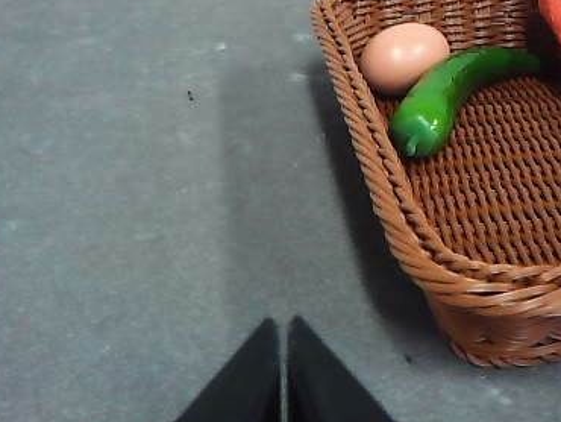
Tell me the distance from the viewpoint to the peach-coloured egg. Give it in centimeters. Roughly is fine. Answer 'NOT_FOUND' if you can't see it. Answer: 41 centimeters
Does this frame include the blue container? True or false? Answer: false
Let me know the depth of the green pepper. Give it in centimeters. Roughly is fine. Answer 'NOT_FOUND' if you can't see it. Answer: 38 centimeters
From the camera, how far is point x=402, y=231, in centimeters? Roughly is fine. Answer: 24 centimeters
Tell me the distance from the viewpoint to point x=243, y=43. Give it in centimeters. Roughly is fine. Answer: 55 centimeters
